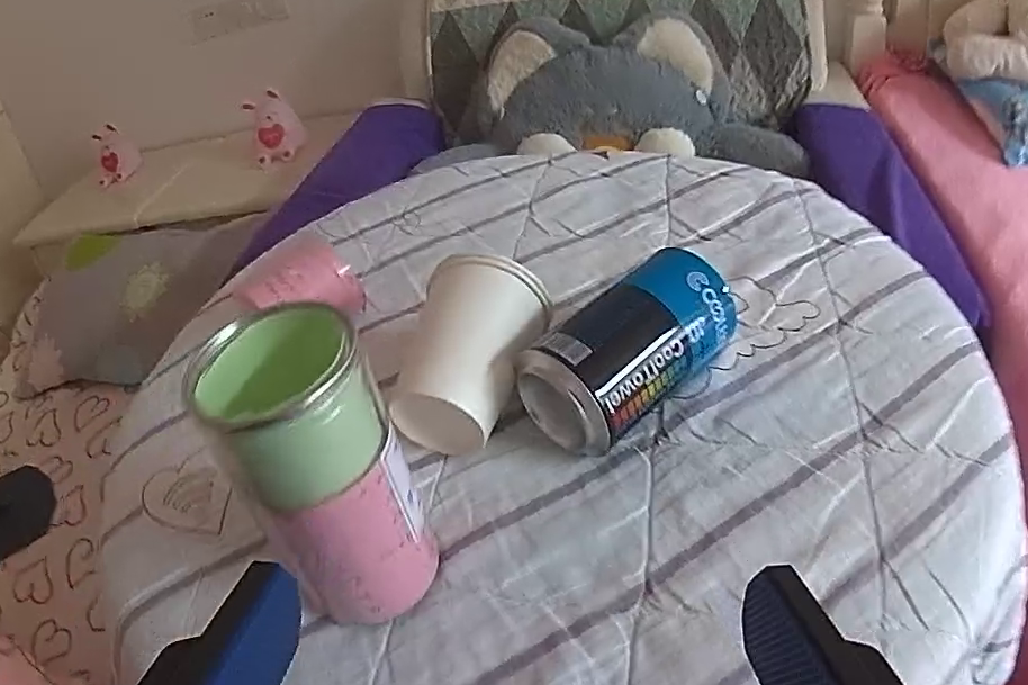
Turn this picture through a full turn: is the pink cup at (298, 280) then on the right or left of it?
1. left
2. right
1
In Hebrew reading order, which of the green-and-pink cup at (330, 458) or the grey plush would be read first?
1. the grey plush
2. the green-and-pink cup
1
Advising a photographer using on-camera flash on two matching objects: which risks being overexposed, the white paper cup at (470, 351) or the grey plush?
1. the white paper cup
2. the grey plush
1
In a horizontally flipped copy of this photo, which side would the green-and-pink cup at (330, 458) be on compared with the grey plush, right or left?
1. left
2. right
2
Assuming the lens faces south, is the pink cup at (298, 280) east or west of the white paper cup at (470, 351)?
1. east
2. west
1
With depth measured from the camera, does `depth(the green-and-pink cup at (330, 458)) > depth(the grey plush)` hold?
1. yes
2. no
2
